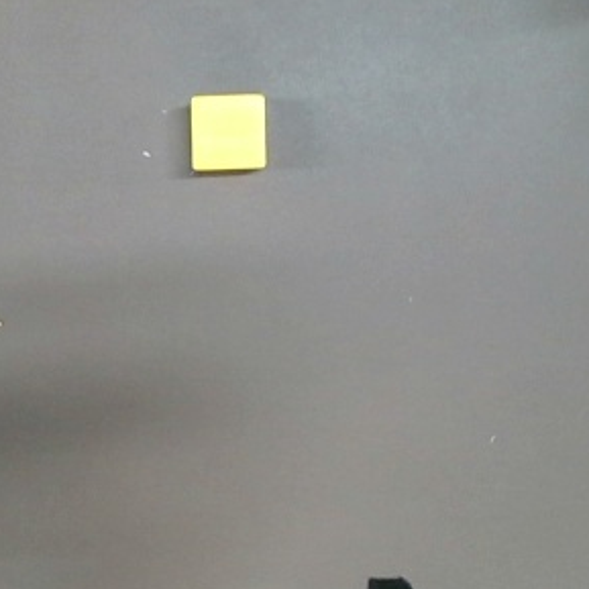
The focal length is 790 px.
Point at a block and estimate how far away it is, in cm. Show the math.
Position in the image: (229, 135)
Endpoints: (188, 133), (268, 133)
Span in the image = 268 - 188 = 80 px
Real span: about 5.4 cm
Depth = focal length * real span / span in the image = 790 * 5.4 / 80 = 53.3 cm
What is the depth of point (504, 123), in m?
0.566
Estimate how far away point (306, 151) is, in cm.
57.7
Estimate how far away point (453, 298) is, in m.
0.591
